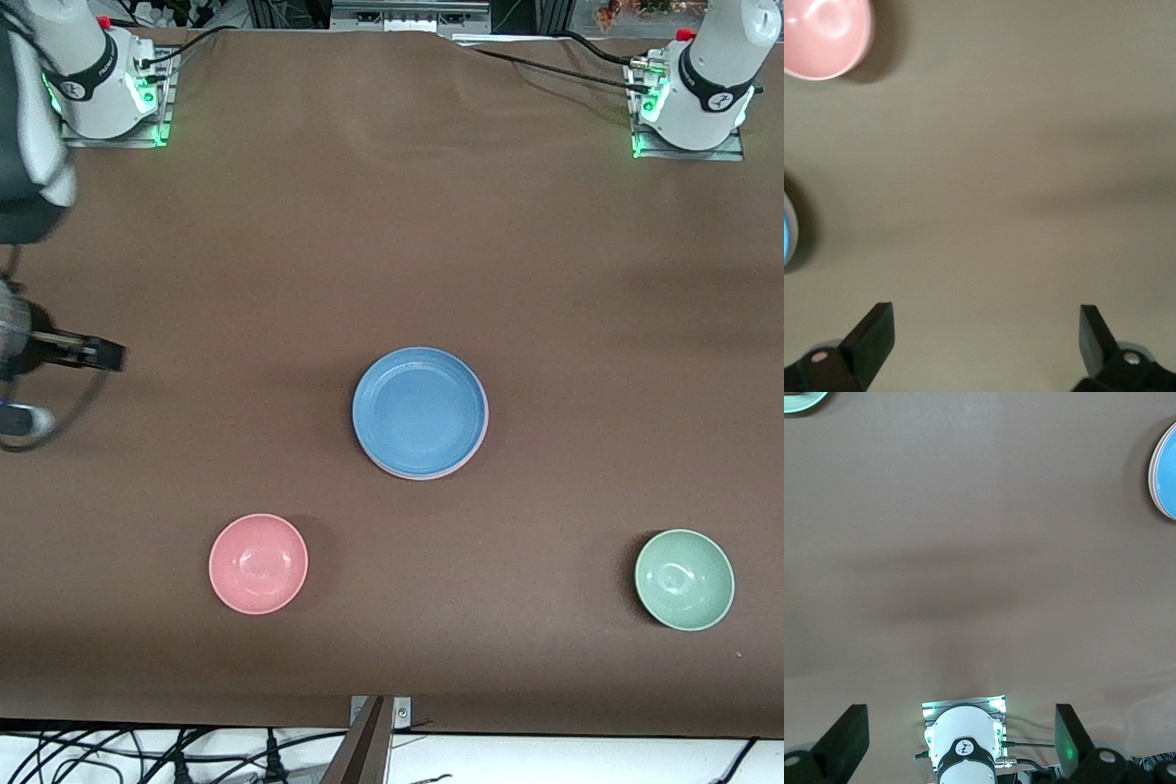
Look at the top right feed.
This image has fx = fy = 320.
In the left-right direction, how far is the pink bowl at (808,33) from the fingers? It's 23 cm to the left.
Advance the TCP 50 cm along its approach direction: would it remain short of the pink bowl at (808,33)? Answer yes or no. no
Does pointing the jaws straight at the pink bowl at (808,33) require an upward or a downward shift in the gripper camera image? Go up.
